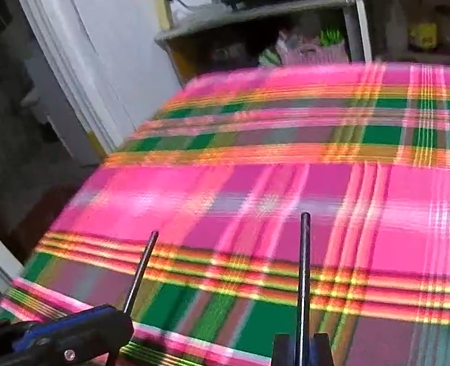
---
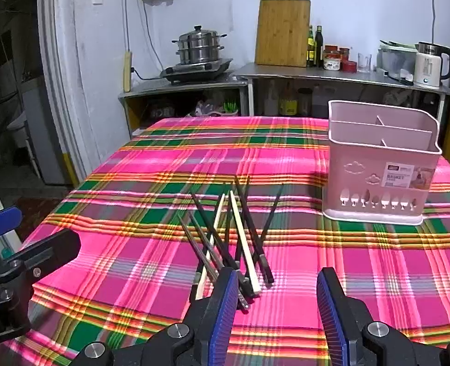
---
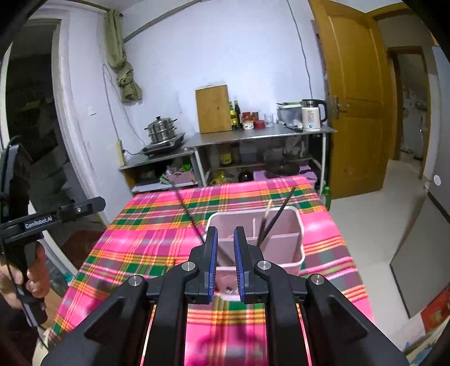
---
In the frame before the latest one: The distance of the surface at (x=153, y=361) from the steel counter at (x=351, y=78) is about 1452mm.
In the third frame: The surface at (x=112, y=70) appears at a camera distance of 1133mm.
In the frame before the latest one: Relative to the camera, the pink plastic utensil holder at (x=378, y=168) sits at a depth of 308mm.
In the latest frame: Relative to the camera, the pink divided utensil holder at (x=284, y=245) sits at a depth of 257mm.
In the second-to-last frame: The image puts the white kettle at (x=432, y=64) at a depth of 1023mm.
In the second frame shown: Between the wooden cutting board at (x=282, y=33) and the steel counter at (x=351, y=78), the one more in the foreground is the steel counter.
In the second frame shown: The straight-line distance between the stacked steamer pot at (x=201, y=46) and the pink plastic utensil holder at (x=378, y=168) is 1401mm.
